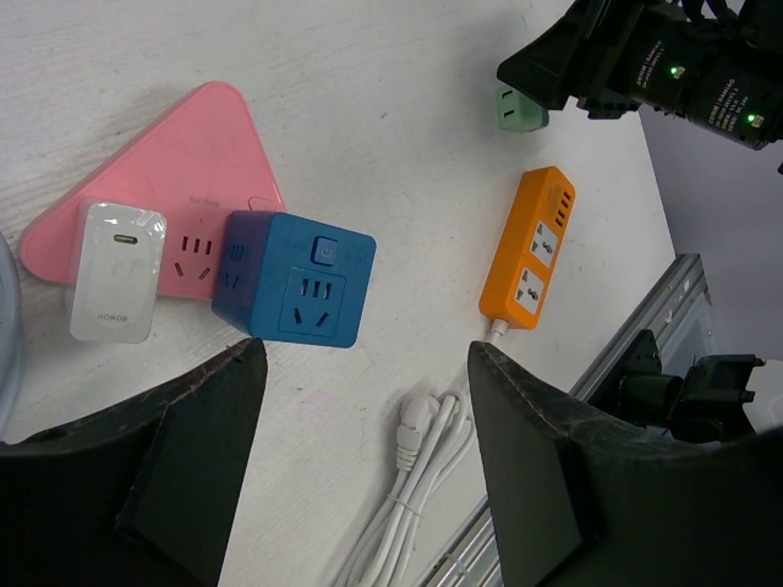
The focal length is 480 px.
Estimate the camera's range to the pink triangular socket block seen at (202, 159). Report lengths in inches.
Approximately 9.8 in.
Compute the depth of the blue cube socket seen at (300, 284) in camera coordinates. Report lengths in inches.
It's about 8.9 in away.
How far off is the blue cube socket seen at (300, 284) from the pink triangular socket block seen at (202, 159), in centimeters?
Around 8.9 cm.
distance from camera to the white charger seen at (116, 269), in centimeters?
I'd say 18.7 cm.
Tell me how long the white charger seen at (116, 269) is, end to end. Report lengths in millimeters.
Best guess, 55 mm.
